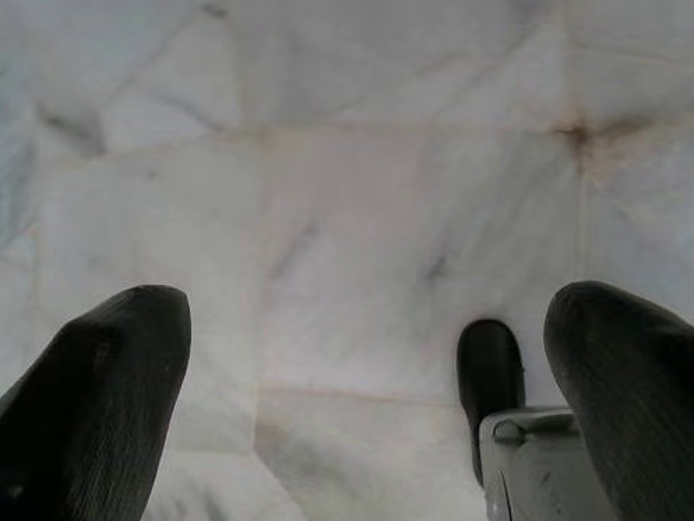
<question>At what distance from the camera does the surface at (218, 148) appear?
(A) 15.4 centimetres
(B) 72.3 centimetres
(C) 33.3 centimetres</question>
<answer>B</answer>
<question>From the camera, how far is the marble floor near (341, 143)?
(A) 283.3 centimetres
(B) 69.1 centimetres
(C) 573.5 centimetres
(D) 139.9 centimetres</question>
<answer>B</answer>
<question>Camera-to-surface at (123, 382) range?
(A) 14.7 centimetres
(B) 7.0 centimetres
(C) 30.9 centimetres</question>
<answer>B</answer>
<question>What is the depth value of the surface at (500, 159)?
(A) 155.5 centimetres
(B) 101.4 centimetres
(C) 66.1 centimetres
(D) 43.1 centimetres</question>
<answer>C</answer>
